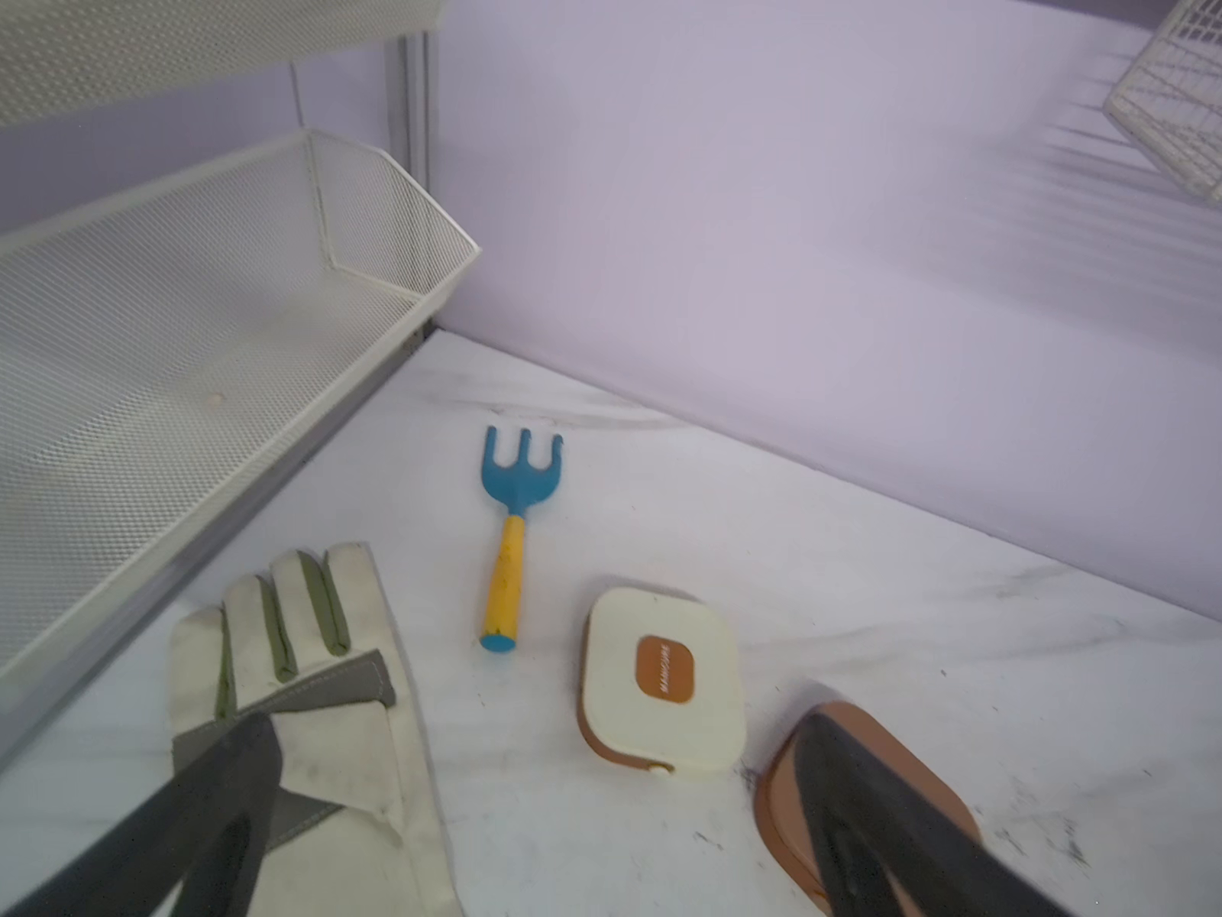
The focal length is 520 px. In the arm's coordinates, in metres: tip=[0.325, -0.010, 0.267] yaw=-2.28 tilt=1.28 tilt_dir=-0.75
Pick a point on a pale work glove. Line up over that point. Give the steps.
Pale work glove: pixel (299, 715)
Spot straight below the gripper: below the picture
Offset right in the picture ~ -0.120 m
Offset up in the picture ~ 0.089 m
Picture right, in the arm's axes = (cos(yaw), sin(yaw)) = (cos(-2.28), sin(-2.28)) = (-0.651, -0.759)
Picture up, in the arm's axes = (-sin(yaw), cos(yaw)) = (0.759, -0.651)
Move = offset right * picture right + offset up * picture up = -0.120 * (-0.651, -0.759) + 0.089 * (0.759, -0.651) = (0.146, 0.033) m
New position = tip + move = (0.325, -0.010) + (0.146, 0.033) = (0.471, 0.023) m
Distance to move = sqrt(0.146**2 + 0.033**2) = 0.150 m
Lined up to begin with (within 0.02 m)? 0.150 >= 0.02, so no
